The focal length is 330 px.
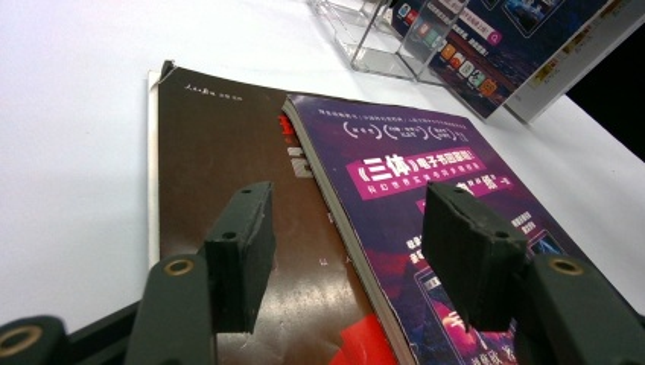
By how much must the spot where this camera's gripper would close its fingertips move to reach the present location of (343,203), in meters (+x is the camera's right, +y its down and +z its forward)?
(0.001, 0.003, 0.050)

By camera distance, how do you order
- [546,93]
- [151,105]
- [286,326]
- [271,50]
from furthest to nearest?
[546,93] > [271,50] > [151,105] > [286,326]

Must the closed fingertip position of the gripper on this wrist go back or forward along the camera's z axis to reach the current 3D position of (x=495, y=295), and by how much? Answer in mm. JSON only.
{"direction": "back", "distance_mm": 41}

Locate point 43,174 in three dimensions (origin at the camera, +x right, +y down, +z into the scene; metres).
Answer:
(-0.110, -0.003, 0.129)

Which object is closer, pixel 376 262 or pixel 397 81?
pixel 376 262

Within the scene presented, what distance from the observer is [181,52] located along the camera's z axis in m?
0.215

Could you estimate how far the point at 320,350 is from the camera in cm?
12.2

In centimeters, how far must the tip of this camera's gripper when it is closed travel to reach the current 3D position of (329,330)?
5.3

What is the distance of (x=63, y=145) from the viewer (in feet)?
0.461

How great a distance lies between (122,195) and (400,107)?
0.200 m

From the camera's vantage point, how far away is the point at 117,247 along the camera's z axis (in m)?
0.123

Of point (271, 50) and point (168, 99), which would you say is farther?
point (271, 50)

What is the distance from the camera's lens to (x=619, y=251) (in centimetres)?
26.3

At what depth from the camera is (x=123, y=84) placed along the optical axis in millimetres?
177

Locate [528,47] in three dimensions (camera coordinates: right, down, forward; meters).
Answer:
(0.182, -0.119, 0.289)

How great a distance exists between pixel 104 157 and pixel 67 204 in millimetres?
27

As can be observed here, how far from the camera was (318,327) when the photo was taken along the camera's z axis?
0.417ft

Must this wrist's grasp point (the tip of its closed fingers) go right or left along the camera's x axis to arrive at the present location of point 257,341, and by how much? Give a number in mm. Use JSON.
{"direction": "left", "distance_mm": 32}

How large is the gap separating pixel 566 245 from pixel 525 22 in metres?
0.193

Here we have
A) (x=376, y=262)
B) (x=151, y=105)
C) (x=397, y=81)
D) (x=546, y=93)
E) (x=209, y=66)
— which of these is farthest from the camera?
(x=546, y=93)

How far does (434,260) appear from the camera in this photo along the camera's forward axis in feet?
0.312

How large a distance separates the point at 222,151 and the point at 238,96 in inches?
1.97

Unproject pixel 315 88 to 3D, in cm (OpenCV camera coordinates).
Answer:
(-0.5, -7.0, 24.7)

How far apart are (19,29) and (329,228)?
19.2 cm

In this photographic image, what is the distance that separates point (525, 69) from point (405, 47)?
113 millimetres

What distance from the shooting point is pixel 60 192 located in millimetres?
127

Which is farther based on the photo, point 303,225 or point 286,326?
point 303,225
